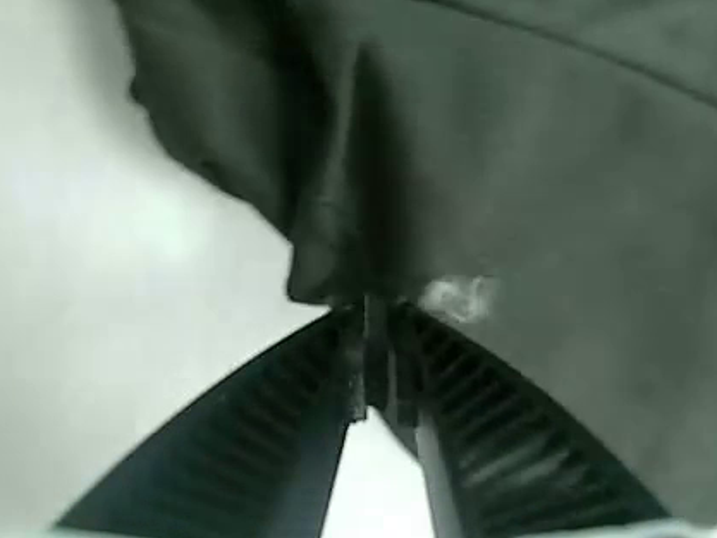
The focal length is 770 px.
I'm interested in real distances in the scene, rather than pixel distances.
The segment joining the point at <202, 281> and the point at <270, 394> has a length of 5 cm.
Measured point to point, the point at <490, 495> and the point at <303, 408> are 3 cm apart.
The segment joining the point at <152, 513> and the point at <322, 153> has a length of 7 cm.
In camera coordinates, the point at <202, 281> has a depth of 15 cm.
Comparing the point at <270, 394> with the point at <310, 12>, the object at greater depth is the point at <310, 12>.
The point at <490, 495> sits 9 cm from the camera.
